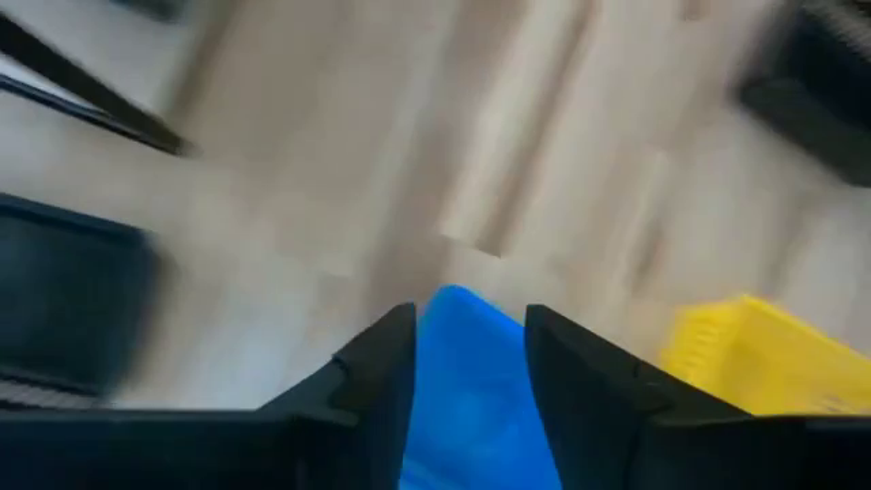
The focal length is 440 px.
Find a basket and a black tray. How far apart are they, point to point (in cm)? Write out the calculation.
Basket: pixel (745, 351), depth ≈ 31.3 cm
Black tray: pixel (76, 259), depth ≈ 24.6 cm
Offset in the image plane ≈ 43.0 cm
Depth offset = 31.3 - 24.6 = 6.7 cm
Distance = √(offset in the image plane² + depth offset²) = √(43.0² + 6.7²) = 43.5 cm
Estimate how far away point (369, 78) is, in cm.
27.7
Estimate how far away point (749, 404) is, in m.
0.317
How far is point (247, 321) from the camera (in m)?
0.263
